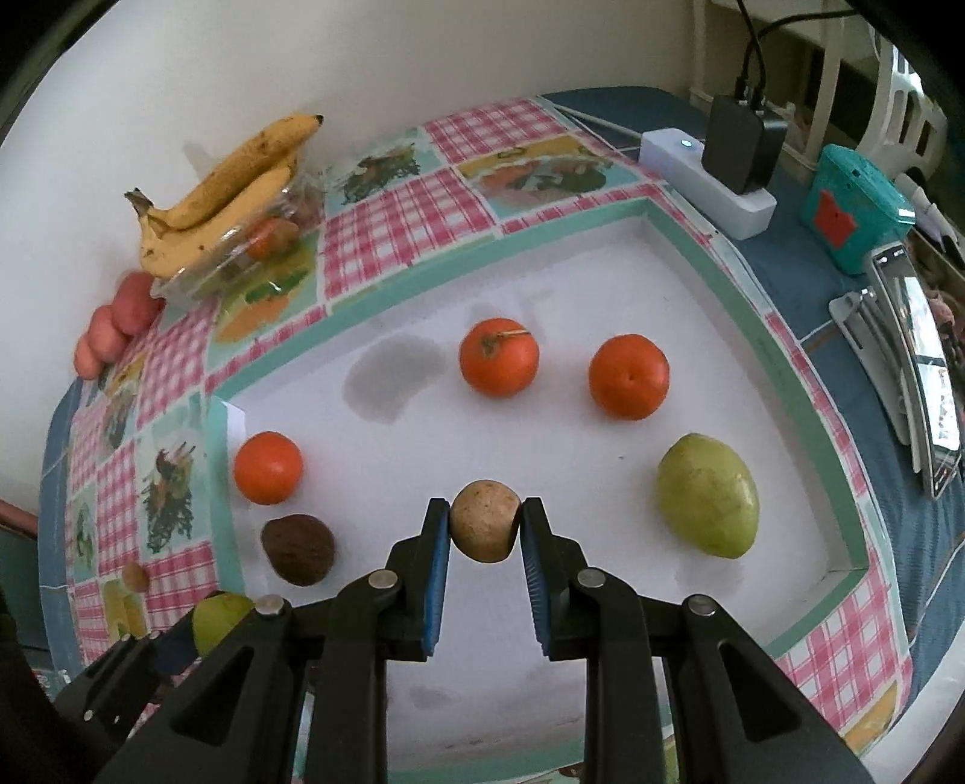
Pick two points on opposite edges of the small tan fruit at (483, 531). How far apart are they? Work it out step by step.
Physical span ~ 2.6 cm
Endpoints: (480, 563), (488, 480)
Span in pixels = sqrt((488 - 480)**2 + (563 - 480)**2) = 83 px
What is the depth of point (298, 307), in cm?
22.9
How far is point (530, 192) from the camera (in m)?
0.223
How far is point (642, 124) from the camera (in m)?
0.263
